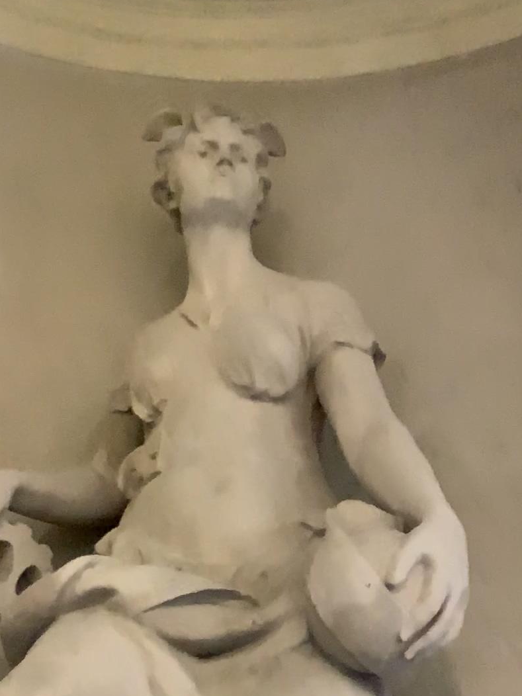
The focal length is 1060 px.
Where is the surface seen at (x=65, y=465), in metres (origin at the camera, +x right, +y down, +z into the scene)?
(-0.66, 0.40, 3.53)

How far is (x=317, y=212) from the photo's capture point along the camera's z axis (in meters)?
4.05

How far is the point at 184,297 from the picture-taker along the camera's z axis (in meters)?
3.54

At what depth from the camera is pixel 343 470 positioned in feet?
10.7

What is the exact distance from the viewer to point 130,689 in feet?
7.11

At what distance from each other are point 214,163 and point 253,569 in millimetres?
1316

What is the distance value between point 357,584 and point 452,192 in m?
2.03

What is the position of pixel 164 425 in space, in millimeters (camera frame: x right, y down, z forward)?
(-279, 226, 3047)

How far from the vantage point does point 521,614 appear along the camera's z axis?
318 cm

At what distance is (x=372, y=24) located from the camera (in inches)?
170

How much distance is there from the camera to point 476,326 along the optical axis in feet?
11.9

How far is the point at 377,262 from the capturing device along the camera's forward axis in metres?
3.88

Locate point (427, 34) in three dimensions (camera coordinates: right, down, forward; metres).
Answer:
(0.64, -1.21, 4.22)

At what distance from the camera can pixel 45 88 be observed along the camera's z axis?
4.19m

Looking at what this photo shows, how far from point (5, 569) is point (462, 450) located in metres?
1.53
